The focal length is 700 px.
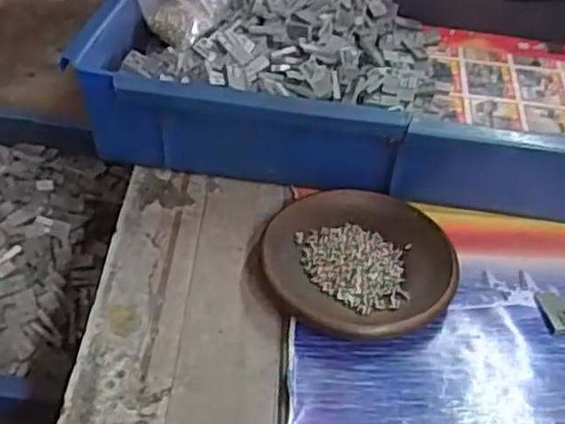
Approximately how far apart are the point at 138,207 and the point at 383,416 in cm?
20.8

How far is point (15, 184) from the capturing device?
0.639 meters

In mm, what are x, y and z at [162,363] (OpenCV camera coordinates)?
(-61, 77, 370)

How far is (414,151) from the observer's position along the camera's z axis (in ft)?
1.383

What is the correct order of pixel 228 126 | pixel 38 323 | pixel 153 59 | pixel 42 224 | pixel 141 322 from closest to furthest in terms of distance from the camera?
pixel 141 322 → pixel 228 126 → pixel 153 59 → pixel 38 323 → pixel 42 224

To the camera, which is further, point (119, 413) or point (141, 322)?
point (141, 322)

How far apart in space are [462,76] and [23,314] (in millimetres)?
401

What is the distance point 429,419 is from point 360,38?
341 millimetres

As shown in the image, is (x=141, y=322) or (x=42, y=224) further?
(x=42, y=224)

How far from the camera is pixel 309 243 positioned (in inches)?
16.53

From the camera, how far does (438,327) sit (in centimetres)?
39.0

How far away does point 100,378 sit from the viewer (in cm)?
36.4

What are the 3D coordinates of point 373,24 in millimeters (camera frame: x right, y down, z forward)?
(80, -166, 605)

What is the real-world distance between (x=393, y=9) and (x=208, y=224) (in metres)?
0.308

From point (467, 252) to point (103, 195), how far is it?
1.190 ft

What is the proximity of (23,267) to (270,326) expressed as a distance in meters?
0.269

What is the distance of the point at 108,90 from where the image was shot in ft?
1.439

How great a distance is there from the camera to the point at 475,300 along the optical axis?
0.409 meters

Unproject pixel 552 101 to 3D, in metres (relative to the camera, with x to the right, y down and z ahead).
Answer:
(0.230, -0.094, 0.573)

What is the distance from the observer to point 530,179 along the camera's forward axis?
42.7cm

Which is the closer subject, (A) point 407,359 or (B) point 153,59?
(A) point 407,359

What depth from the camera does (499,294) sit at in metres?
0.413

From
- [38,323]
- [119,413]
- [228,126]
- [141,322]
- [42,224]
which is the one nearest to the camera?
[119,413]
